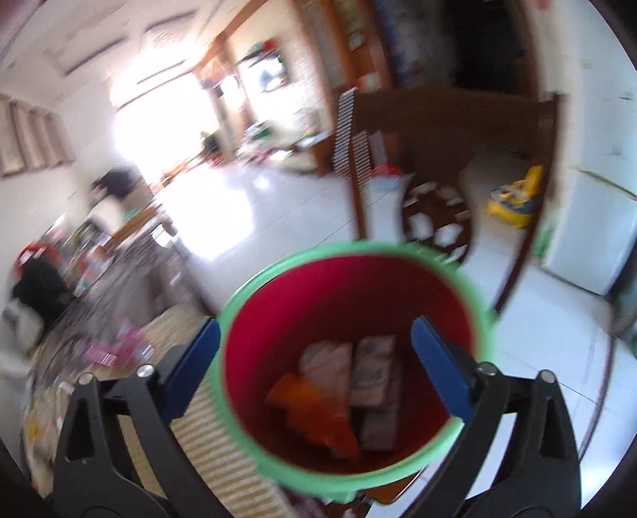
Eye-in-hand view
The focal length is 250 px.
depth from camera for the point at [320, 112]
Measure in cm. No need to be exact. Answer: 242
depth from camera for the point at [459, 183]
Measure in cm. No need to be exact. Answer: 34
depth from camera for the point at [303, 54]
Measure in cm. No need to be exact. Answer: 197
